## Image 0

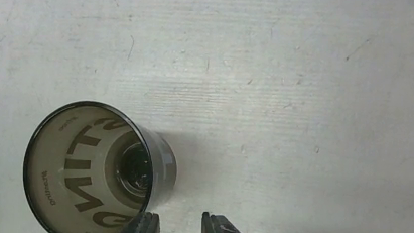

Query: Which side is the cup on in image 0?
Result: Left.
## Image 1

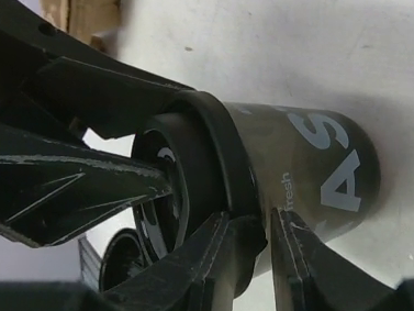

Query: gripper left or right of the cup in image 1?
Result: Left.
